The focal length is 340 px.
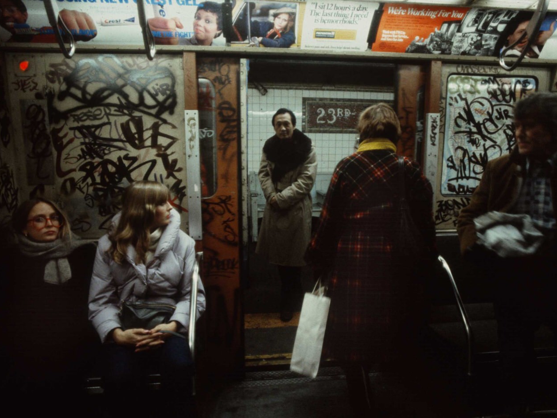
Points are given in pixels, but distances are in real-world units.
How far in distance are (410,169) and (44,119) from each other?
8.97 ft

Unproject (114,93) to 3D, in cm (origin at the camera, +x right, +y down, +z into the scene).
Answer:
(-130, -91, 266)

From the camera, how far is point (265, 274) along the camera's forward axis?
5.87 metres

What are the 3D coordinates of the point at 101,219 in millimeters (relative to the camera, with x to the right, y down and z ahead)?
(-1464, 85, 2779)

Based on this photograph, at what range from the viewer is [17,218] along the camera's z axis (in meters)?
2.29

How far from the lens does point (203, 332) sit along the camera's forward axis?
115 inches

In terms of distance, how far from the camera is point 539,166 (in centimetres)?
199

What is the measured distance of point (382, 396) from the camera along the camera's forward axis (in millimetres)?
2843

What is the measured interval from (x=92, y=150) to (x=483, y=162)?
3468 millimetres

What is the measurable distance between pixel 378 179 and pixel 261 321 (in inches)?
105

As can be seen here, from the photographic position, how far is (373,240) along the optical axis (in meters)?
2.09

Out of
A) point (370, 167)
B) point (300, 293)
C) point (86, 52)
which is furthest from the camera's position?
point (300, 293)

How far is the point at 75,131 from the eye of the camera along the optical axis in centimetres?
266

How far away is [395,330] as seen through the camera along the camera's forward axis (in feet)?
7.08

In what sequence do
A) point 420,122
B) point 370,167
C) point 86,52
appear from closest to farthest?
1. point 370,167
2. point 86,52
3. point 420,122

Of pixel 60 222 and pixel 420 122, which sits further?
pixel 420 122

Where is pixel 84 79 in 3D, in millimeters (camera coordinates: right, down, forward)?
(-1514, -1012, 2614)

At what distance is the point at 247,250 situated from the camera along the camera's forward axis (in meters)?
4.46

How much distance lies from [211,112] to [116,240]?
1.27 meters

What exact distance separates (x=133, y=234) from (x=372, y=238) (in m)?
1.60

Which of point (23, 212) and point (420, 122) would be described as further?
point (420, 122)

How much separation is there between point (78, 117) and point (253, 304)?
10.1ft

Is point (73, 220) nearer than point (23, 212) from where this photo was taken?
No
